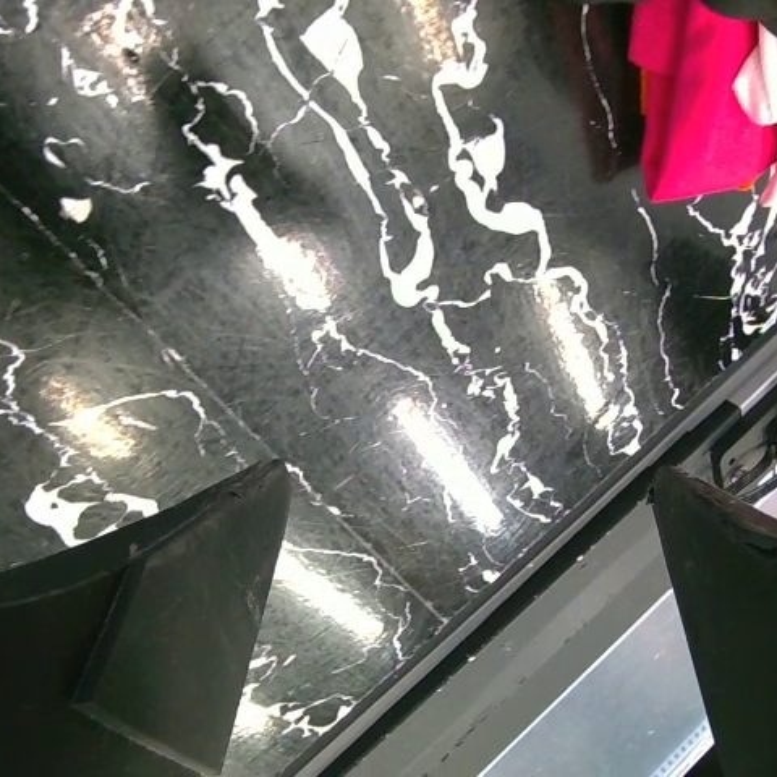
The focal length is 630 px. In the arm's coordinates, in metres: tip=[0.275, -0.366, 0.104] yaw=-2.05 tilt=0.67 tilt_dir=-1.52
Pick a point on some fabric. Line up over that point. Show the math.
Fabric: at (703, 146)
Spot straight below the gripper: (324, 335)
Error right in the picture ~ 0.136 m
Error up in the picture ~ 0.055 m
Picture right, in the arm's axes = (cos(yaw), sin(yaw)) = (cos(-2.05), sin(-2.05)) = (-0.461, -0.887)
Picture up, in the arm's axes = (-sin(yaw), cos(yaw)) = (0.887, -0.461)
Move = error right * picture right + error up * picture up = 0.136 * (-0.461, -0.887) + 0.055 * (0.887, -0.461) = (-0.014, -0.146) m
New position = tip + move = (0.275, -0.366) + (-0.014, -0.146) = (0.261, -0.512) m
Length of the move = sqrt((-0.014)**2 + (-0.146)**2) = 0.147 m
Already lined up (within 0.02 m)? 0.147 >= 0.02, so no
